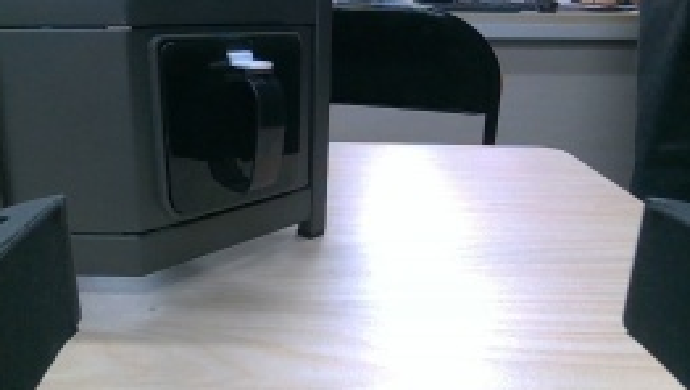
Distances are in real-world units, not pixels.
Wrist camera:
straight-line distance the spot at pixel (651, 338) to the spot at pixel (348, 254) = 206 mm
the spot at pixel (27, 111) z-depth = 208 mm
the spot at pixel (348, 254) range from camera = 300 mm
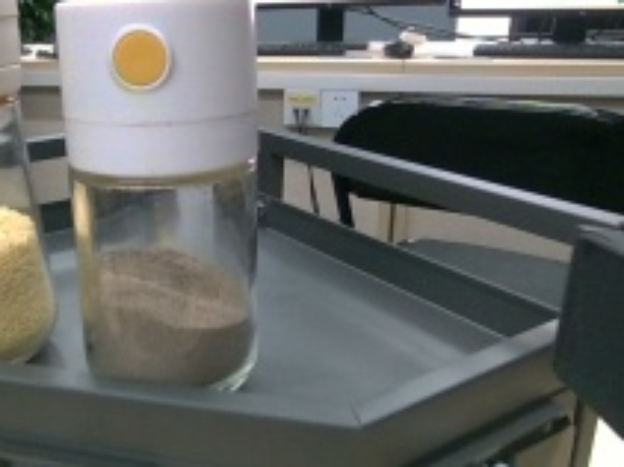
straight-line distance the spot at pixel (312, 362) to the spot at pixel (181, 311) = 79 mm
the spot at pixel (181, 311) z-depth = 209 mm
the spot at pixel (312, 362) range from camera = 271 mm
